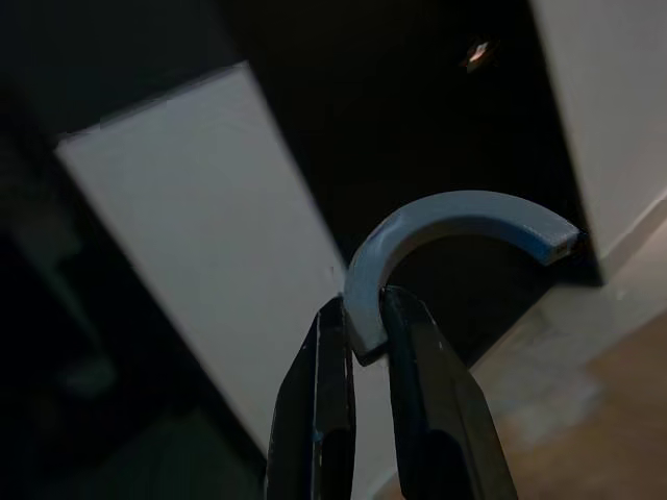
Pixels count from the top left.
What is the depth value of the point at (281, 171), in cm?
around 85.2 centimetres
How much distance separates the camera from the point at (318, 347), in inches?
around 3.3 inches
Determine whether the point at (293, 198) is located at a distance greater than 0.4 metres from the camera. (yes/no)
yes
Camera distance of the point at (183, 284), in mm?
around 782 millimetres
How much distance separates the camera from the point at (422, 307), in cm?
around 9.2 centimetres
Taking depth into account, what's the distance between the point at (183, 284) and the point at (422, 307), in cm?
around 75.5 centimetres
